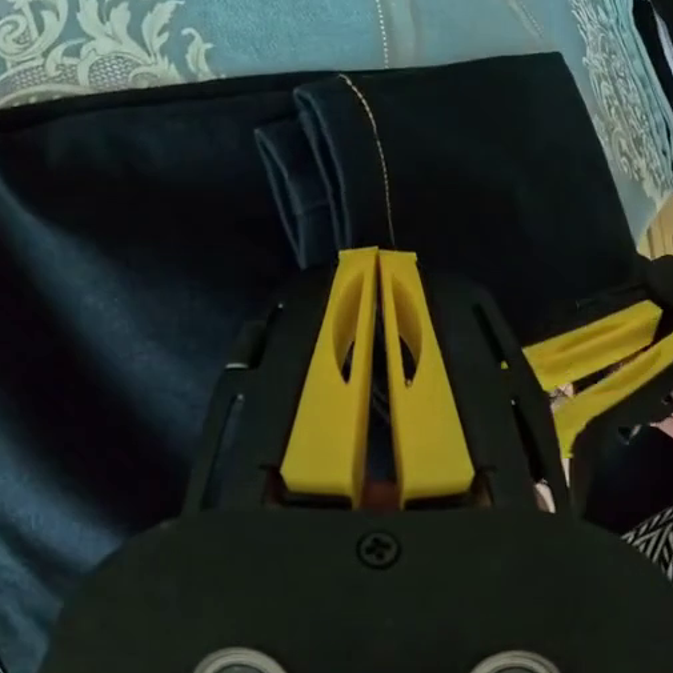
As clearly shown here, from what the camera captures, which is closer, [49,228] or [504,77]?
[49,228]

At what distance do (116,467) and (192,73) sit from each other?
0.251 m

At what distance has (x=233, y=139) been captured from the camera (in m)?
0.210

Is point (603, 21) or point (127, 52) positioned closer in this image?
point (127, 52)

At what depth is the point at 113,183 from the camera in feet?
0.581

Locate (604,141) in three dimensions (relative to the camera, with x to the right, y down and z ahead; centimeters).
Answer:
(42.3, -29.4, 43.8)

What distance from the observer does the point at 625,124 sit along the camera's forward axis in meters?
0.480

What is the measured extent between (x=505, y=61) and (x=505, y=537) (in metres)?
0.426

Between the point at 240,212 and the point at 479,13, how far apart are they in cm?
37.6

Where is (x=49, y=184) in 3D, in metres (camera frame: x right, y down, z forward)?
(-0.157, -0.072, 0.158)

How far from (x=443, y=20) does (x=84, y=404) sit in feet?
1.468

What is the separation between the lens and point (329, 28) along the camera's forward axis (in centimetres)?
23.8

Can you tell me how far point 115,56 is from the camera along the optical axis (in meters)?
0.179

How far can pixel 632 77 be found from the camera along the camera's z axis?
50.4cm

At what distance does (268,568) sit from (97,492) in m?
0.192

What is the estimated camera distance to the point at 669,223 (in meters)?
1.532

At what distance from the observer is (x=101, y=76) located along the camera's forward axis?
0.179 metres

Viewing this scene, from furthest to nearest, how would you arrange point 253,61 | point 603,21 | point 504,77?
1. point 603,21
2. point 504,77
3. point 253,61

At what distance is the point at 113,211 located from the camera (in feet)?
0.583

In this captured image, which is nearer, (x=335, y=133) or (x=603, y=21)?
(x=335, y=133)

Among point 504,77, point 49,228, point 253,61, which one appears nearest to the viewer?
point 49,228

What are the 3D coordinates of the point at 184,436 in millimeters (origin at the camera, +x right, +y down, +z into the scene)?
(-89, 60, 210)

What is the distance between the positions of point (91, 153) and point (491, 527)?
23.9 centimetres
